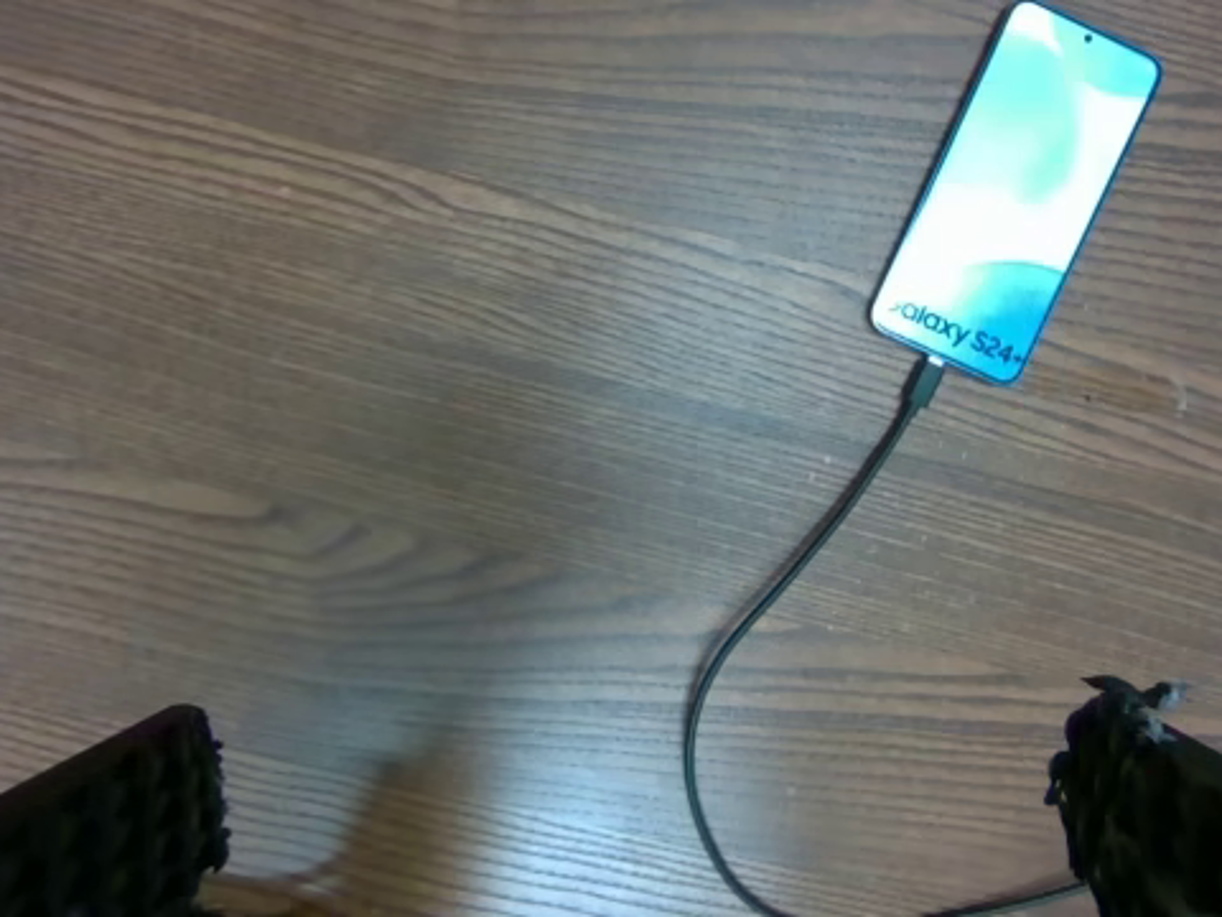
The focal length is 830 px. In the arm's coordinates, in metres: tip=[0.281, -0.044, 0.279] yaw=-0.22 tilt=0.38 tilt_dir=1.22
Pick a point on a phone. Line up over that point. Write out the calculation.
Phone: at (1065, 87)
Going straight down, the gripper lands at: (582, 481)
Error right in the image ≈ 0.210 m
Error up in the image ≈ 0.177 m
Image right, in the arm's axes = (cos(yaw), sin(yaw)) = (cos(-0.22), sin(-0.22)) = (0.976, -0.218)
Image up, in the arm's axes = (-sin(yaw), cos(yaw)) = (0.218, 0.976)
Move = error right × image right + error up × image up = 0.210 × (0.976, -0.218) + 0.177 × (0.218, 0.976) = (0.244, 0.127) m
New position = tip + move = (0.281, -0.044) + (0.244, 0.127) = (0.525, 0.083) m
Length of the move = √(0.244² + 0.127²) = 0.275 m
Lined up to begin with (within 0.02 m)? 0.275 ≥ 0.02, so no
